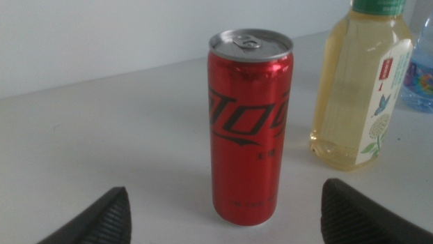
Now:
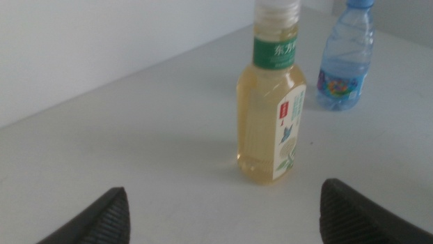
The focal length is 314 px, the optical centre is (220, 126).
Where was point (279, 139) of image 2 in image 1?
[373, 110]
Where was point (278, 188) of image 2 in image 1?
[360, 176]
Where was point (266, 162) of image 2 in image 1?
[351, 140]
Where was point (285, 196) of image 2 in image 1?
[370, 184]
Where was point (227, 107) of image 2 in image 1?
[298, 98]
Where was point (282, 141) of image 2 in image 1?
[375, 114]
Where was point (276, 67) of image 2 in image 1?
[383, 11]
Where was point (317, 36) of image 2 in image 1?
hidden
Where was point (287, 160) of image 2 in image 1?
[375, 144]
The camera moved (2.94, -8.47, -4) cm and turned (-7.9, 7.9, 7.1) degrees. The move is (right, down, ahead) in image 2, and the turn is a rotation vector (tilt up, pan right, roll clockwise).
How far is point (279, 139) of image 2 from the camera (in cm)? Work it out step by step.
Match in image 1: (373, 110)
Lens distortion: small
With the camera's turn undone = (373, 110) rotated by (7.9, -7.9, -7.1) degrees = (319, 52)
Shift in y = 52 - 139 = -87 px
Pixels from centre = 52 - 126 = -74 px
Depth = (focal length · move down - pixels from centre · move ahead) / shift = (314 · (-8.47) - (-74) · (-4)) / (-87) = (-2659.58 - 296) / (-87) = -2955.58 / (-87) = 34.0 cm
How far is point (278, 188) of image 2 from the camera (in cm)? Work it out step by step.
Match in image 1: (360, 176)
Lens distortion: small
With the camera's turn undone = (360, 176) rotated by (7.9, -7.9, -7.1) degrees = (312, 117)
Shift in y = 117 - 188 = -71 px
Pixels from centre = 117 - 126 = -9 px
Depth = (focal length · move down - pixels from centre · move ahead) / shift = (314 · (-8.47) - (-9) · (-4)) / (-71) = (-2659.58 - 36) / (-71) = -2695.58 / (-71) = 38.0 cm
